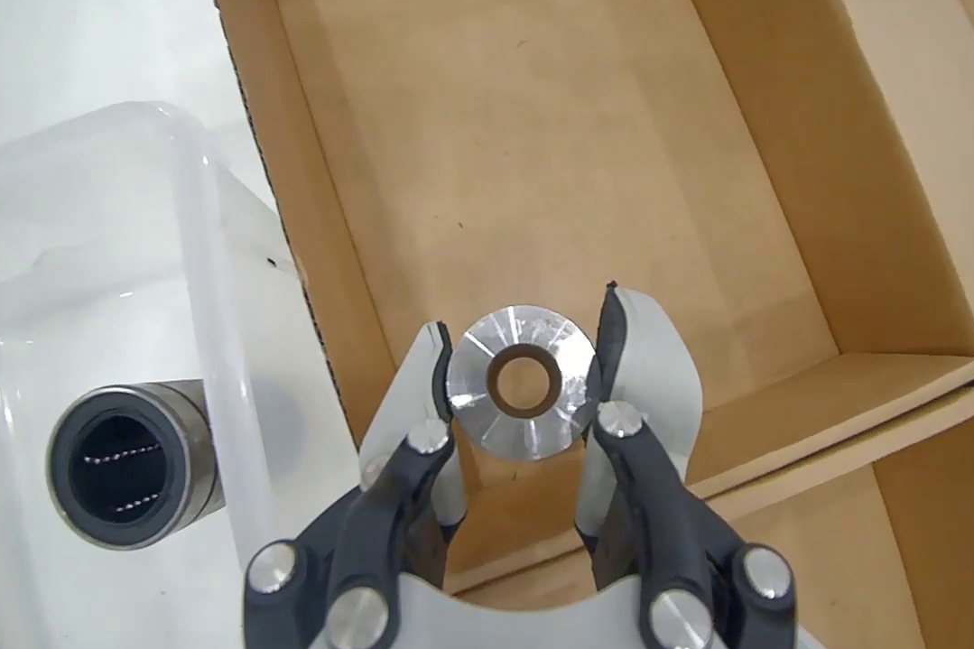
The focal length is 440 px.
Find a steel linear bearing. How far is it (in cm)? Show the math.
Location: (130, 462)
Endpoints: (114, 386), (147, 546)
Size in pixels = √((147 - 114)² + (546 - 386)²) = 163 px
Real size ≈ 4.9 cm
Distance from the camera = focal length · real size / size in pixels = 440 · 4.9 / 163 = 13.2 cm
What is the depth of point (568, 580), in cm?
13.0
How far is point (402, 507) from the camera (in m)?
0.075
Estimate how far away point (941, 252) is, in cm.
14.2
